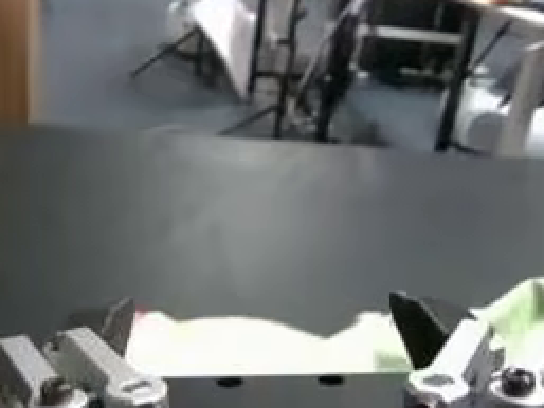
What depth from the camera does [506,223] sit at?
0.58m

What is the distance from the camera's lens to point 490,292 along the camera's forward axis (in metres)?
0.48

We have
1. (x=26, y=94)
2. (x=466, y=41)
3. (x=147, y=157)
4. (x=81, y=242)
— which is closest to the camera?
(x=81, y=242)

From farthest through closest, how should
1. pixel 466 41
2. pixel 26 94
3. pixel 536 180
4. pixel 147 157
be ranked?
pixel 466 41 → pixel 26 94 → pixel 536 180 → pixel 147 157

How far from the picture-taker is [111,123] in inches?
111.27

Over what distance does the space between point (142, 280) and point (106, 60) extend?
341.6 centimetres

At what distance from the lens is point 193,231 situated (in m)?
0.49

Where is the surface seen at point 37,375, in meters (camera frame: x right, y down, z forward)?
(-0.057, 0.041, 0.168)

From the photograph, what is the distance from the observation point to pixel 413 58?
4215mm

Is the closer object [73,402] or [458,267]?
[73,402]

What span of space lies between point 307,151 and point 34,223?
10.97 inches

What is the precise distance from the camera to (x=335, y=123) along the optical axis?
10.546 feet

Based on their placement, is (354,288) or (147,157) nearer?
(354,288)

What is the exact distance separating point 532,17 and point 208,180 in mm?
1329

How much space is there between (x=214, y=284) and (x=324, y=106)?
206.6cm

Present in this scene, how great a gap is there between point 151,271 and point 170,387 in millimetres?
265

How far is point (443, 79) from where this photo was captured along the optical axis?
414.5 cm

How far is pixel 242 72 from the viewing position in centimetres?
333.6

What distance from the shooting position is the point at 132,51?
384.2 centimetres

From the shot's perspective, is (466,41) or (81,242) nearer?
(81,242)

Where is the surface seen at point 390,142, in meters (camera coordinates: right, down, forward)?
(0.518, -0.274, 3.091)

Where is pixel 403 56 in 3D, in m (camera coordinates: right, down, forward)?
(0.791, -0.901, 4.207)

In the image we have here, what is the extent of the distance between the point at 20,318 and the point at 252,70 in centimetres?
312.6
